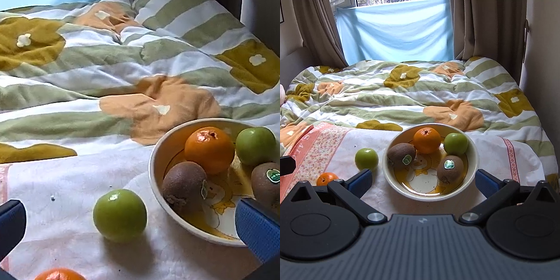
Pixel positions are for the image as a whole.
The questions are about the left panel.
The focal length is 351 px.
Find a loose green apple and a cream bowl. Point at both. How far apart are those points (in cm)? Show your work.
Loose green apple: at (120, 215), depth: about 34.1 cm
Cream bowl: at (156, 173), depth: about 40.5 cm
Offset across the image: about 5.4 cm
Depth offset = 40.5 - 34.1 = 6.4 cm
Straight-line distance = sqrt(offset across the image^2 + depth offset^2) = sqrt(5.4^2 + 6.4^2) = 8.4 cm
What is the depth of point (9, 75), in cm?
92.2
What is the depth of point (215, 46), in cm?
110.3
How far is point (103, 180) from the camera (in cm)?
43.0
